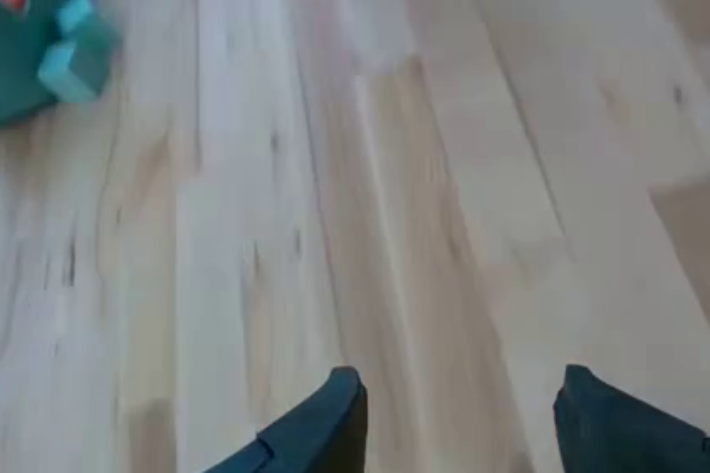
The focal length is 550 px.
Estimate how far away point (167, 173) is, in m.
0.364
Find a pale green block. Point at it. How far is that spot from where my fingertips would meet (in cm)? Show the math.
Where the fingertips would meet: pixel (459, 397), depth ≈ 11.0 cm
Pale green block: pixel (74, 69), depth ≈ 40.0 cm
Ahead = object depth − fingertip depth = 40.0 − 11.0 = 29.0 cm
Right of the fingertips ≈ -25.9 cm
Down from the fingertips ≈ -19.2 cm
Straight-line distance = √(ahead² + right² + down²) = √(29.0² + (-25.9)² + (-19.2)²) = 43.4 cm
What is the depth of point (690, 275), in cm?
23.9
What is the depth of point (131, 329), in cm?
31.9
